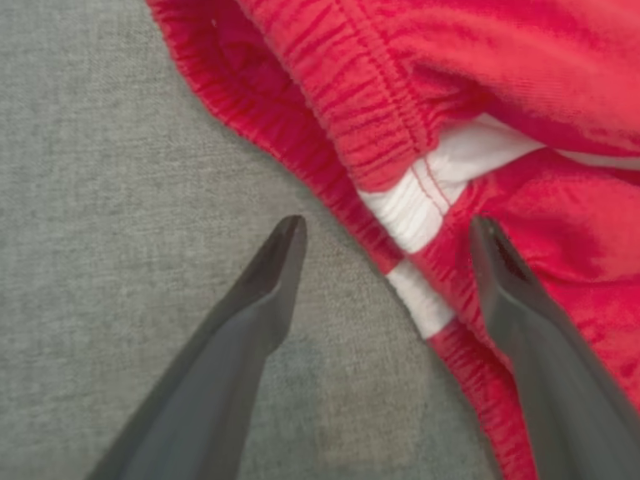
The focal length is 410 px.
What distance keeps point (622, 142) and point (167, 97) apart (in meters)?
0.12

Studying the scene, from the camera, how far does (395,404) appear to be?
0.11 meters

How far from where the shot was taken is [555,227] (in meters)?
0.10

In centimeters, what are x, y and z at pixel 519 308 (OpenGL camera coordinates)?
(3.8, -1.3, -7.5)

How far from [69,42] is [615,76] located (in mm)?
148

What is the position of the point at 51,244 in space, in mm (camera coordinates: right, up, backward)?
(-68, -1, -112)

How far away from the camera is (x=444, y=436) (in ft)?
0.36

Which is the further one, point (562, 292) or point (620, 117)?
point (562, 292)

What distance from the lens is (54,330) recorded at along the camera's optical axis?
10.8cm

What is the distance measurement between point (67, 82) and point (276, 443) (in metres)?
0.12

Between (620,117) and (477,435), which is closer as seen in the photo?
(620,117)

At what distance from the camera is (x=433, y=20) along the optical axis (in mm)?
81

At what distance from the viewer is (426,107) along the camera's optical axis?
86 mm

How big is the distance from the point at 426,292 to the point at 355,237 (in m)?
0.02

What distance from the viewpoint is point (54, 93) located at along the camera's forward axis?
12.0 cm

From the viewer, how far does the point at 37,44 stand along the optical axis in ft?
0.40

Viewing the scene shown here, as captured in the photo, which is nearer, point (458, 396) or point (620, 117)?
point (620, 117)

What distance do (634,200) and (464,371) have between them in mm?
65

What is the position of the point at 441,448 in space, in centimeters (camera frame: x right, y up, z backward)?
(3.2, -5.5, -10.8)

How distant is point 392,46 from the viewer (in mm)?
82

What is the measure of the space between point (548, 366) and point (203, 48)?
0.11m
